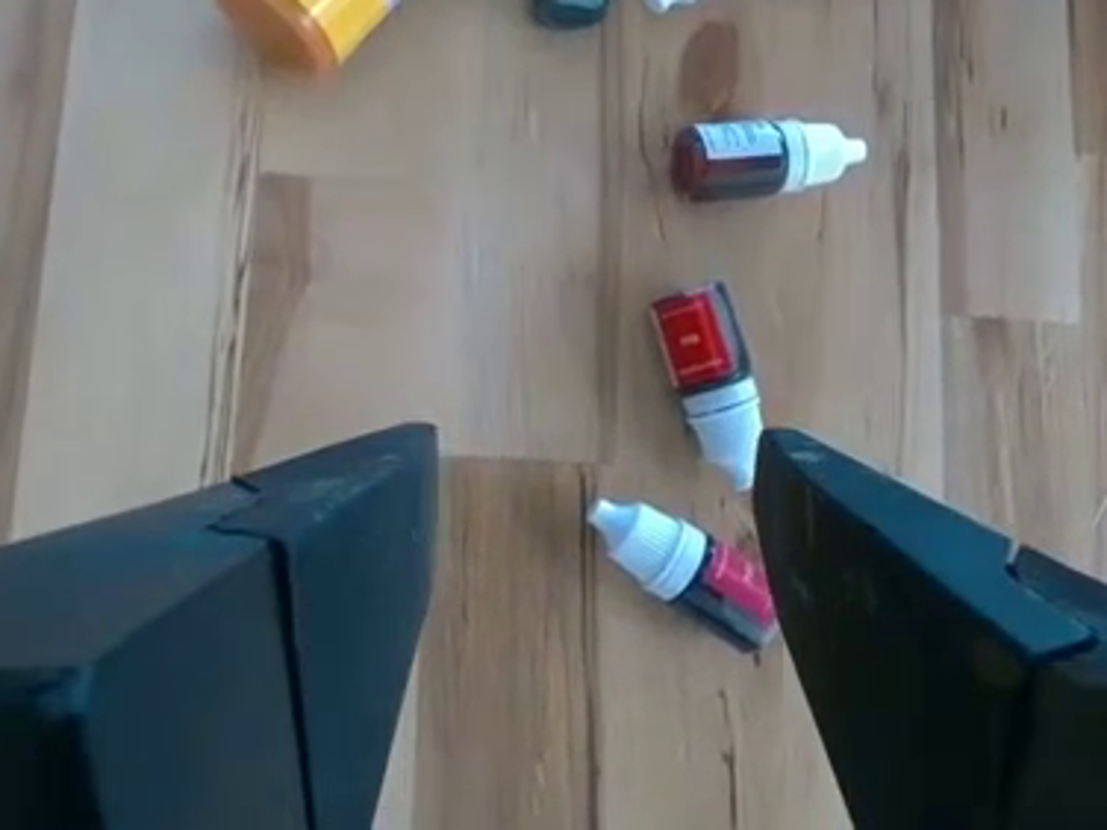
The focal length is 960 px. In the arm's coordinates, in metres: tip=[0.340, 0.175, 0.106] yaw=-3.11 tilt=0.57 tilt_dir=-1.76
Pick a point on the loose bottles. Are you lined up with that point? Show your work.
Loose bottles: pixel (719, 345)
Where the gripper would land: (490, 477)
Error right in the picture ≈ 0.051 m
Error up in the picture ≈ 0.029 m
Picture right, in the arm's axes = (cos(yaw), sin(yaw)) = (cos(-3.11), sin(-3.11)) = (-1.000, -0.032)
Picture up, in the arm's axes = (-sin(yaw), cos(yaw)) = (0.032, -1.000)
Move = error right × picture right + error up × picture up = 0.051 × (-1.000, -0.032) + 0.029 × (0.032, -1.000) = (-0.050, -0.031) m
Target = tip + move = (0.340, 0.175) + (-0.050, -0.031) = (0.290, 0.144) m
Distance to move = √((-0.050)² + (-0.031)²) = 0.059 m
Lined up (within 0.02 m)? 0.059 ≥ 0.02, so no
